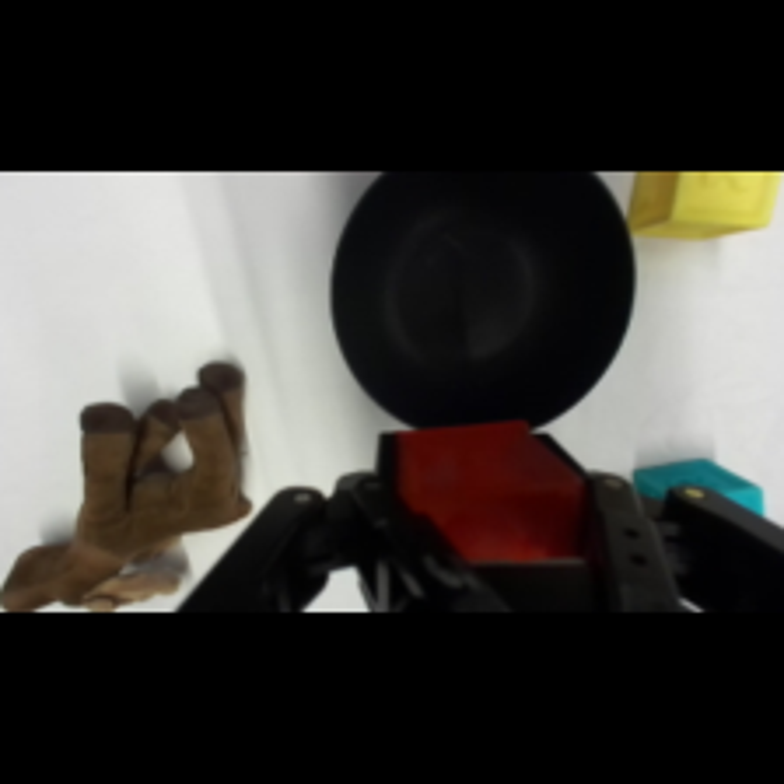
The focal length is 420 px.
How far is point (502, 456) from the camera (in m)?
0.129
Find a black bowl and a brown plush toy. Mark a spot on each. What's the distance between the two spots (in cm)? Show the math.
Black bowl: pixel (460, 299), depth ≈ 30.5 cm
Brown plush toy: pixel (134, 509), depth ≈ 29.3 cm
Gap across the image ≈ 27.2 cm
Depth gap = 30.5 − 29.3 = 1.2 cm
Straight-line distance = √(gap across the image² + depth gap²) = √(27.2² + 1.2²) = 27.2 cm
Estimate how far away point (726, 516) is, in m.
0.102
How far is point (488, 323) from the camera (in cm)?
30.8
